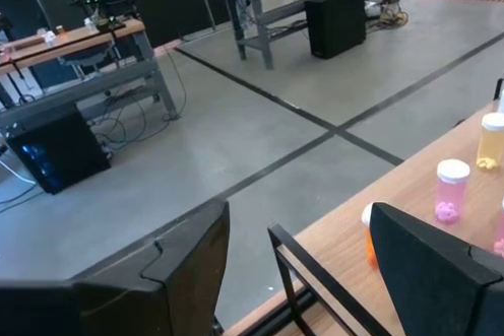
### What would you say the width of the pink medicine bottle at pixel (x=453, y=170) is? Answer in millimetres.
23 mm

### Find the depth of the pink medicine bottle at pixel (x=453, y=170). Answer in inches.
11.6 in

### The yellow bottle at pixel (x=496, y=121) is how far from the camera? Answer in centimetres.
34.3 cm

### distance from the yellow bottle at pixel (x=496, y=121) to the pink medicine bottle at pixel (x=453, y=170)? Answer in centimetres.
10.0 cm

